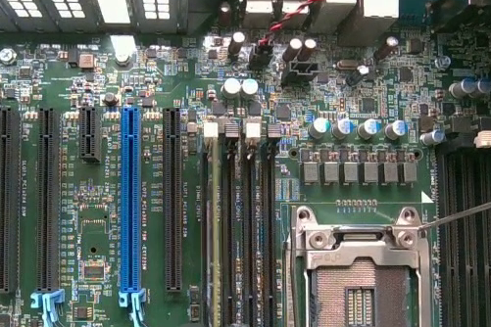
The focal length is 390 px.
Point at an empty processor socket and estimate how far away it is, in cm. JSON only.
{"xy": [360, 303], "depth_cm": 19.8}
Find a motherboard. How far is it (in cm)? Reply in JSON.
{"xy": [104, 211], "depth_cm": 19.7}
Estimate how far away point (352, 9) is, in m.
0.18
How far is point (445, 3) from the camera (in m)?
0.20
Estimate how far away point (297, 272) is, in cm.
19.9
